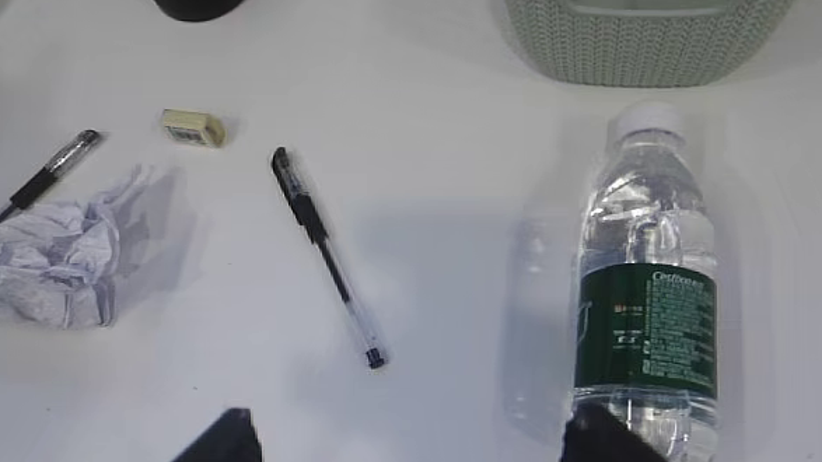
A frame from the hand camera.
Left or right: where is the basket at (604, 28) relative to the jaws? Return JSON.
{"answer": "right"}
Along the gripper's forward direction, how far do the fingertips have left to the pen at (296, 195), in m? Return JSON.
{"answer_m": 0.293}
Where's the pen at (296, 195) relative to the claw, left or right? Return JSON.
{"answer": "left"}
Measured only along the gripper's pointing direction, how far away from the fingertips is the basket, in m? Return JSON.
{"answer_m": 0.256}
